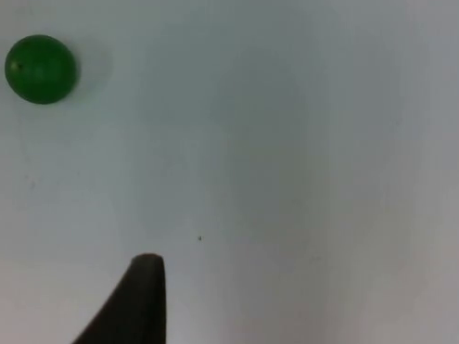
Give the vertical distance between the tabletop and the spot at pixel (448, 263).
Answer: 0.000 metres
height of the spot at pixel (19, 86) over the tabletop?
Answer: 0.031 metres
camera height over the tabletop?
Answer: 0.361 metres
